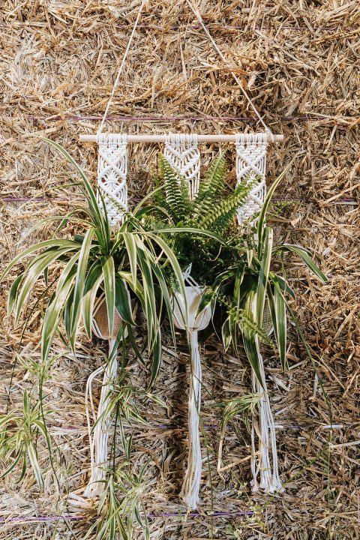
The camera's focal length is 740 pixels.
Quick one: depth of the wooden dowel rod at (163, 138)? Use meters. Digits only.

2.19

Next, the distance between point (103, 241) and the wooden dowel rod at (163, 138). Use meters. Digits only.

0.41

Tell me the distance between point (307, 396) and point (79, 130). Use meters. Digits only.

1.06

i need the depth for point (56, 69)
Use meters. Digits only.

2.27

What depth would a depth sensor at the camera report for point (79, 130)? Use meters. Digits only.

2.26

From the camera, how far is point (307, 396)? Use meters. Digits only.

2.22

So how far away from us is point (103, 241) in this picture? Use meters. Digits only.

1.98

